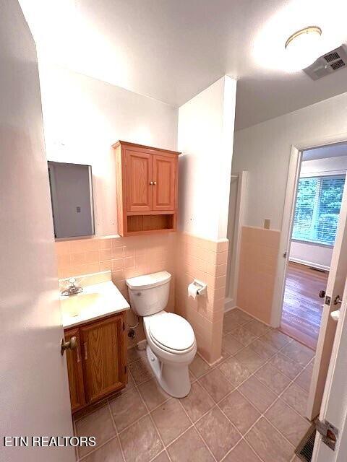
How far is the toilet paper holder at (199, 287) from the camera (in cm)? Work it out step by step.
Endpoints: (199, 280), (199, 295)
Physical size: about 13.3 cm
Size in the image = 295 - 280 = 15 px
Focal length: about 190 px
Distance from the camera = focal length * physical size / size in the image = 190 * 13.3 / 15 = 168.5 cm
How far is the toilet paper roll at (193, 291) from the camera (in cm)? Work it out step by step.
Endpoints: (193, 282), (193, 298)
Physical size: about 15.1 cm
Size in the image = 298 - 282 = 16 px
Distance from the camera = focal length * physical size / size in the image = 190 * 15.1 / 16 = 179.3 cm
